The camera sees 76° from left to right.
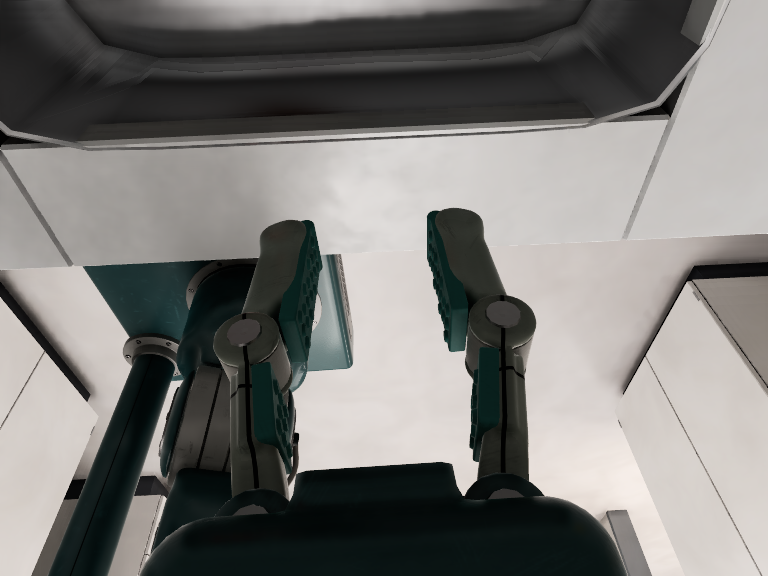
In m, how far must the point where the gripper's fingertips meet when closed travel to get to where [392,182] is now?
0.316

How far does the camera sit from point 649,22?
414 mm

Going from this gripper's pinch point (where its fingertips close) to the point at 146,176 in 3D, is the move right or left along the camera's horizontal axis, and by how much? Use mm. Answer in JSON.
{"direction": "left", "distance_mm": 197}

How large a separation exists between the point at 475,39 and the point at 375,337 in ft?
4.977

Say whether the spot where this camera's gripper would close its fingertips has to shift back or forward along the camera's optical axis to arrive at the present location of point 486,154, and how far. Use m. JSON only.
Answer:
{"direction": "forward", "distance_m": 0.289}

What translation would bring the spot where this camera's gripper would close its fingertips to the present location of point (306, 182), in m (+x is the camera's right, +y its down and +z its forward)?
(-0.064, -0.085, 0.301)

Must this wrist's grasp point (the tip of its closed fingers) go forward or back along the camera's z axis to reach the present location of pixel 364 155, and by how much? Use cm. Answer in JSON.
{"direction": "forward", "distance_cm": 28.5}

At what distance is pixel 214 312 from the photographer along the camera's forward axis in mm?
512

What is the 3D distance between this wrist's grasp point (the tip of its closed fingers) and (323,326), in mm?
536

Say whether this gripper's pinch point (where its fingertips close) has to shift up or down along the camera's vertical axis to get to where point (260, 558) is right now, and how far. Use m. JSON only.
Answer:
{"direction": "down", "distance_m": 0.036}

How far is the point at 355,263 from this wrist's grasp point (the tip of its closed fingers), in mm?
1570

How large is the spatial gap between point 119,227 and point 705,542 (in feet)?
6.629

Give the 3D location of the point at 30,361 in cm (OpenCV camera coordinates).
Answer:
(-122.2, 25.4, 168.9)

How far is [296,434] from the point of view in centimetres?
50.8

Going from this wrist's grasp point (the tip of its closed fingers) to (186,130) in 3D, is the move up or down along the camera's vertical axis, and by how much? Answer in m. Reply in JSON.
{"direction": "up", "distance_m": 0.123}

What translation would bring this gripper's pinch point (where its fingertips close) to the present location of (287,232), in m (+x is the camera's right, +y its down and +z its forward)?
(-0.021, -0.008, -0.003)

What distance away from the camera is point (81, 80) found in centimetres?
45.6

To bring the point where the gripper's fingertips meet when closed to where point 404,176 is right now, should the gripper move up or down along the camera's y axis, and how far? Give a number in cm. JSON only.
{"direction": "up", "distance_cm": 9.0}

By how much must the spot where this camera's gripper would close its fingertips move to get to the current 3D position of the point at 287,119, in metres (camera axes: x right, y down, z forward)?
(-0.078, -0.135, 0.286)

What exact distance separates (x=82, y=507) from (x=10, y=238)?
0.278 m
